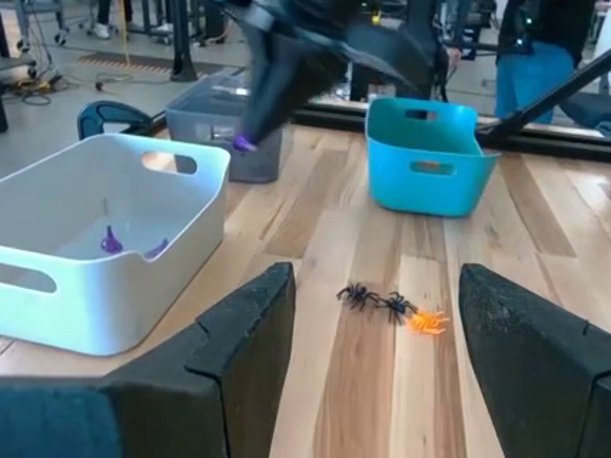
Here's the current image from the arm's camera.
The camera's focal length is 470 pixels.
For this image, determine the depth of the white bin at <55, 294>. (in cm)
27.5
Lateral offset direction of the teal bin at <429, 165> relative to the TCP: left or right?
right
how much do we shift the wrist sideways to center the fingers on the white bin at <55, 294>
(in cm) Count left as positive.
18.1
Would you say the small black plastic spider at <357, 294> is less than 70 centimeters from the gripper's fingertips? Return a boolean.
True
Find the depth of the teal bin at <429, 165>. (in cm)
48.7
